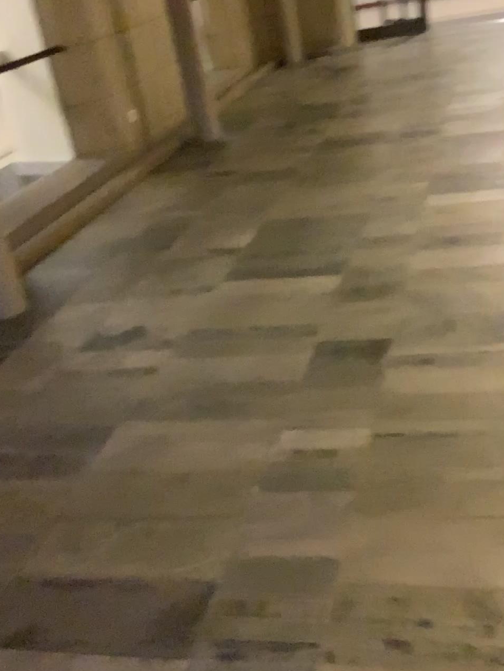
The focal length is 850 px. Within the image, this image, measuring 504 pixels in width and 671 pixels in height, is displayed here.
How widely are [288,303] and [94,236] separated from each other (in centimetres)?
179

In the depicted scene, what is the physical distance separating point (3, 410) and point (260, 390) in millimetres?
985

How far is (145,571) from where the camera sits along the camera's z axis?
227 centimetres

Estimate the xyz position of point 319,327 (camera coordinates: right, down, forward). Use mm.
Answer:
(271, -33, 3393)

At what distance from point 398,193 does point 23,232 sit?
85.6 inches

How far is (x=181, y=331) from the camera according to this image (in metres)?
3.59

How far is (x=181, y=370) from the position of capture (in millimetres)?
3261

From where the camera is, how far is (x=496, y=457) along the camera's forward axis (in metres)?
2.42

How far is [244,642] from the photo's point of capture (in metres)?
1.98

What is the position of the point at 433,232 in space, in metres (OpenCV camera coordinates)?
(0.90, -0.51, 4.14)

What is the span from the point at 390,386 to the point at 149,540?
0.99 metres

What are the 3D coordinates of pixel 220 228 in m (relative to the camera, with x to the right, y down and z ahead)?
(-0.18, -0.60, 4.74)

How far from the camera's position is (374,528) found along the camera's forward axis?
2246 mm

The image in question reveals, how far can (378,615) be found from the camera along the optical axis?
1.97 m

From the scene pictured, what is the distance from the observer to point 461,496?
229 cm

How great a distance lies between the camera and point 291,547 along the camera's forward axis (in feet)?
7.36
